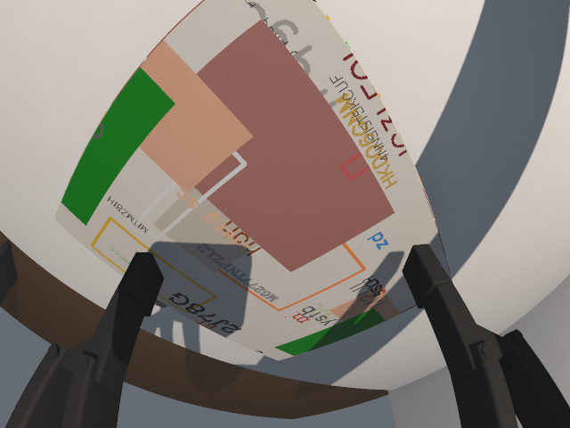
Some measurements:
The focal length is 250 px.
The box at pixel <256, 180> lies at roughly 7.7 cm from the camera.
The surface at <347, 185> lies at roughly 7.9 cm from the camera.
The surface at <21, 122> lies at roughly 8.7 cm from the camera.
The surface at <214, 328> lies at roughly 13.2 cm from the camera.
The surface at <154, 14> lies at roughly 7.3 cm from the camera.
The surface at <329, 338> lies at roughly 14.4 cm from the camera.
